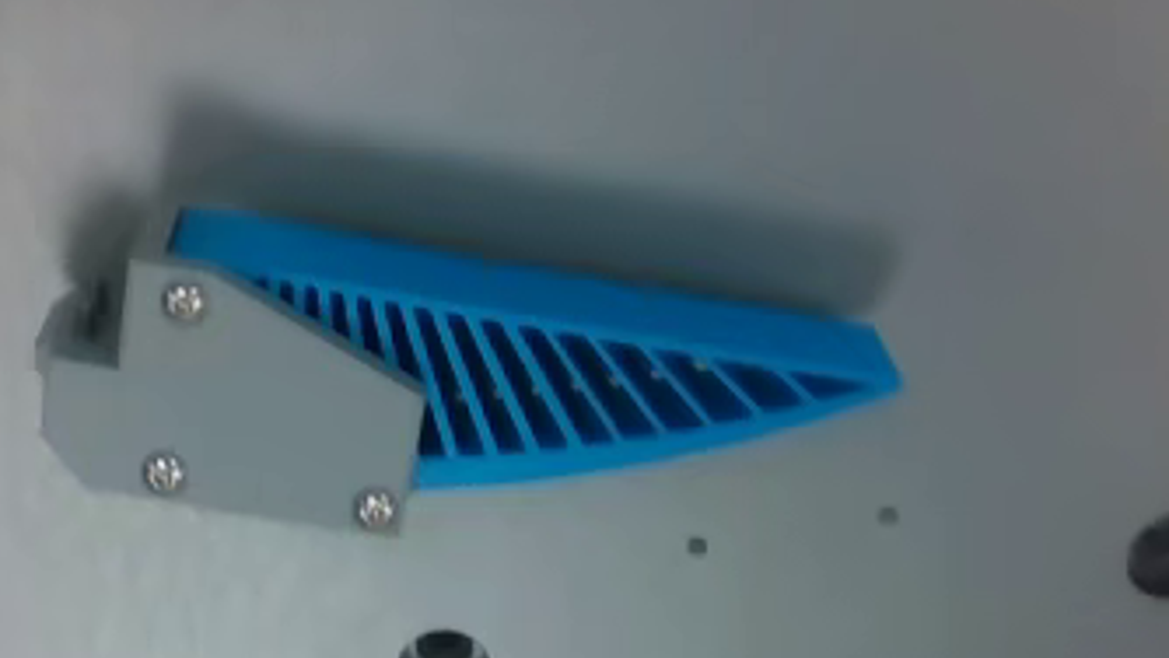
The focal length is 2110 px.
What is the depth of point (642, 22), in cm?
35.9
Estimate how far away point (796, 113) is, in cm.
36.7
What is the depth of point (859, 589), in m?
0.409
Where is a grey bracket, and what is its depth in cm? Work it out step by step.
Pixel: (197, 397)
Edges: (40, 359), (417, 419)
Span in the image = √((417 - 40)² + (419 - 359)²) = 382 px
Actual span ≈ 6.1 cm
Depth = focal length × actual span / span in the image = 2110 × 6.1 / 382 = 33.7 cm
